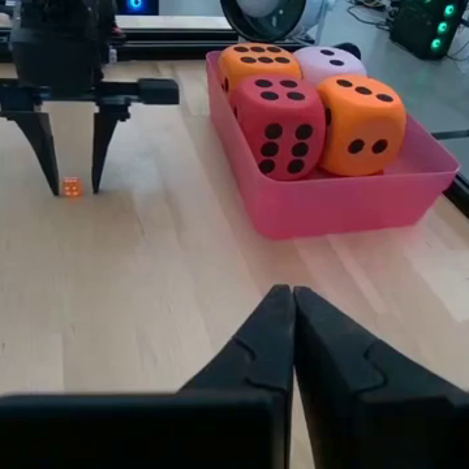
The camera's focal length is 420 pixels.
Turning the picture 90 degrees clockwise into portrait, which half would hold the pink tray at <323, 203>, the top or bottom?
bottom

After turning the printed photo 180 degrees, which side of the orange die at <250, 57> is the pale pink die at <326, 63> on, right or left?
left

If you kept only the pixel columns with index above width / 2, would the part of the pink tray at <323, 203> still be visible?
yes

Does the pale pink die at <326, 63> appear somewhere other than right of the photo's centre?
no

